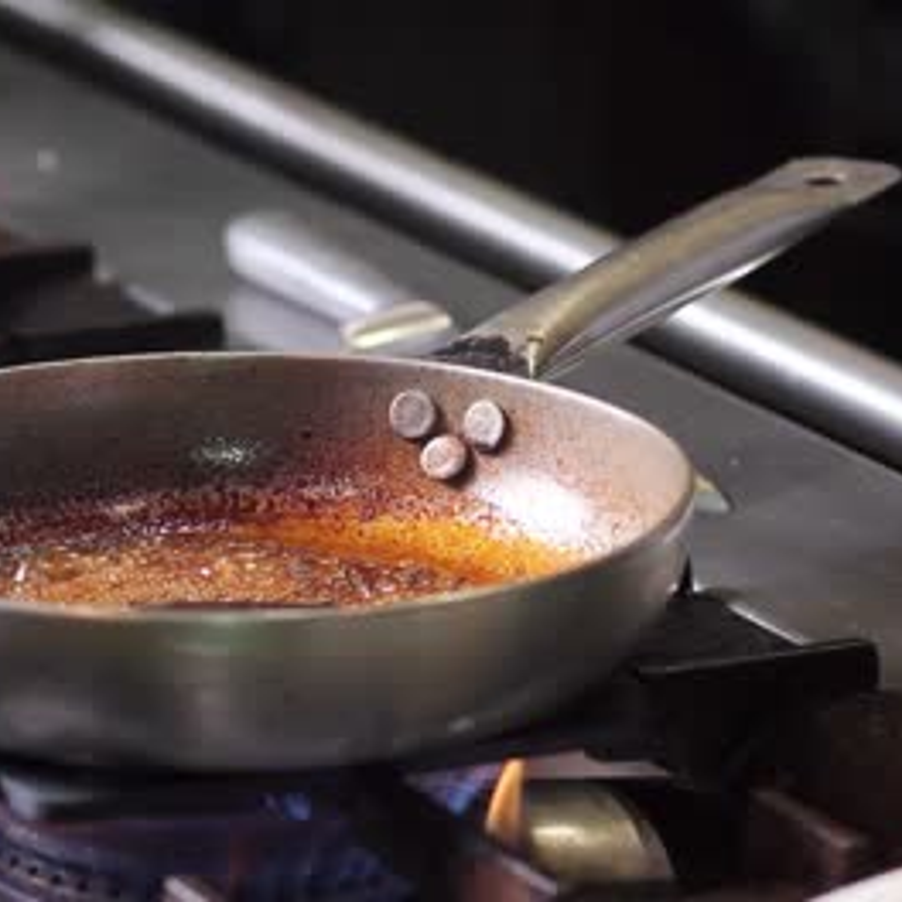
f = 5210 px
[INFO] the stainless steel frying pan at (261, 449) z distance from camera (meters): 1.5
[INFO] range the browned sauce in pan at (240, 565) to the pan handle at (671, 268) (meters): 0.2
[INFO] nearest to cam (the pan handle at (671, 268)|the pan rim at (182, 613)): pan rim
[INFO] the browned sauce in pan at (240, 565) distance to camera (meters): 1.5
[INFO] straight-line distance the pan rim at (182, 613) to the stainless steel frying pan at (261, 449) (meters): 0.2
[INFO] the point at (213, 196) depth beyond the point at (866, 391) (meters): 0.3
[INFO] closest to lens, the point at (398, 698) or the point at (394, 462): point at (398, 698)
